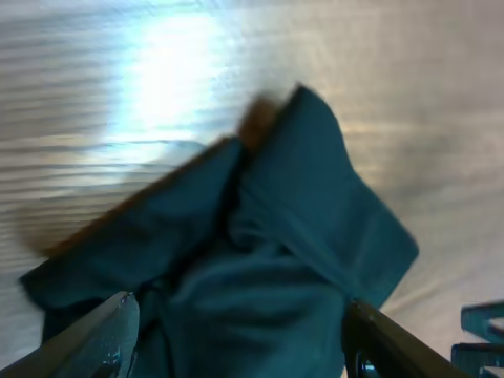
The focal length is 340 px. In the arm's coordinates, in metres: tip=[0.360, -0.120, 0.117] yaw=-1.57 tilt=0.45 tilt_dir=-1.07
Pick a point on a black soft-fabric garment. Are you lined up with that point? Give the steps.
Black soft-fabric garment: at (245, 251)
Going straight down, the gripper lands at: (162, 202)
Error right in the image ≈ 0.041 m
Error up in the image ≈ -0.026 m
Image right, in the arm's axes = (cos(yaw), sin(yaw)) = (cos(-1.57), sin(-1.57)) = (0.001, -1.000)
Image up, in the arm's axes = (-sin(yaw), cos(yaw)) = (1.000, 0.001)
Move = error right × image right + error up × image up = 0.041 × (0.001, -1.000) + (-0.026) × (1.000, 0.001) = (-0.026, -0.041) m
New position = tip + move = (0.360, -0.120) + (-0.026, -0.041) = (0.334, -0.161) m
Length of the move = √((-0.026)² + (-0.041)²) = 0.049 m
Lined up (within 0.02 m)? 0.049 ≥ 0.02, so no
